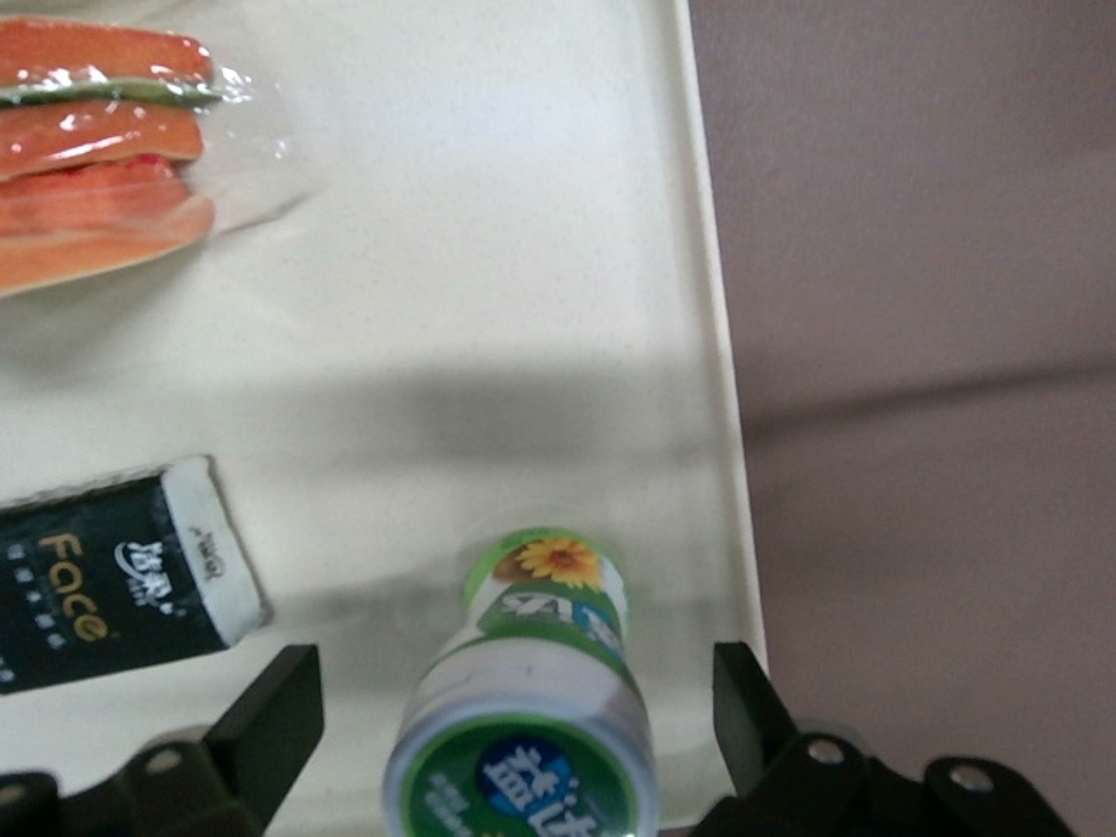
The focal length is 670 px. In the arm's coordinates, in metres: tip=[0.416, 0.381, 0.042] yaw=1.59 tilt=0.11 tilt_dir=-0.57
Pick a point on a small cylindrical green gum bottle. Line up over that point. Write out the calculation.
Small cylindrical green gum bottle: at (525, 736)
Where the gripper would land: (523, 650)
Gap right in the image ≈ 0.005 m
Gap up in the image ≈ 0.003 m
Image right, in the arm's axes = (cos(yaw), sin(yaw)) = (cos(1.59), sin(1.59)) = (-0.019, 1.000)
Image up, in the arm's axes = (-sin(yaw), cos(yaw)) = (-1.000, -0.019)
Move = gap right · image right + gap up · image up = 0.005 · (-0.019, 1.000) + 0.003 · (-1.000, -0.019) = (-0.003, 0.005) m
Target = tip + move = (0.416, 0.381) + (-0.003, 0.005) = (0.413, 0.386) m
Distance to move = √((-0.003)² + 0.005²) = 0.006 m
Lined up already (within 0.02 m)? 0.006 < 0.02, so yes
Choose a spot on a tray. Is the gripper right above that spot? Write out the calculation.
Tray: at (466, 347)
Where the gripper would land: (523, 650)
Gap right in the image ≈ -0.020 m
Gap up in the image ≈ 0.064 m
Image right, in the arm's axes = (cos(yaw), sin(yaw)) = (cos(1.59), sin(1.59)) = (-0.019, 1.000)
Image up, in the arm's axes = (-sin(yaw), cos(yaw)) = (-1.000, -0.019)
Move = gap right · image right + gap up · image up = -0.020 · (-0.019, 1.000) + 0.064 · (-1.000, -0.019) = (-0.064, -0.021) m
Target = tip + move = (0.416, 0.381) + (-0.064, -0.021) = (0.352, 0.360) m
Distance to move = √((-0.064)² + (-0.021)²) = 0.067 m
Lined up (within 0.02 m)? 0.067 ≥ 0.02, so no
